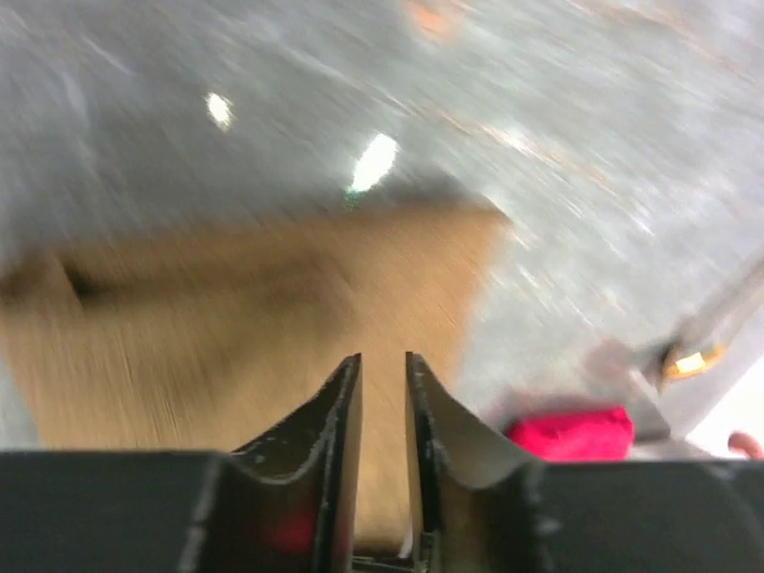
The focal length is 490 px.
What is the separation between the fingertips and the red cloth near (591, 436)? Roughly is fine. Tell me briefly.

The gap is 12 inches.

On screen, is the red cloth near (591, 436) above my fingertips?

No.

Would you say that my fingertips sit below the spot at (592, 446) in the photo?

No.

